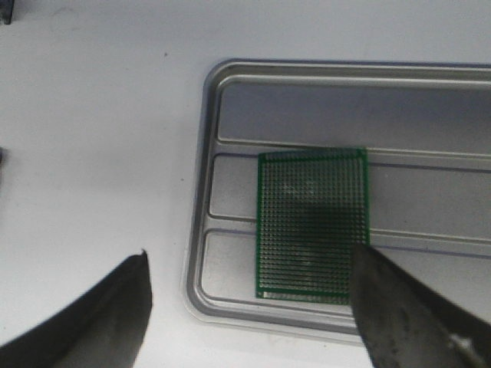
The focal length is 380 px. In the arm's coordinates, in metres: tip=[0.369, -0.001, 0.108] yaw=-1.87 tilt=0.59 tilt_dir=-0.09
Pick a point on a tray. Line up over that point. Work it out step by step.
Tray: at (420, 118)
Going straight down, the gripper lands at: (276, 269)
Error right in the picture ≈ 0.084 m
Error up in the picture ≈ 0.080 m
Picture right, in the arm's axes = (cos(yaw), sin(yaw)) = (cos(-1.87), sin(-1.87)) = (-0.295, -0.956)
Picture up, in the arm's axes = (-sin(yaw), cos(yaw)) = (0.956, -0.295)
Move = error right × picture right + error up × picture up = 0.084 × (-0.295, -0.956) + 0.080 × (0.956, -0.295) = (0.052, -0.104) m
Target = tip + move = (0.369, -0.001) + (0.052, -0.104) = (0.421, -0.105) m
Distance to move = √(0.052² + (-0.104)²) = 0.116 m
Lined up before moving (within 0.02 m)? 0.116 ≥ 0.02, so no
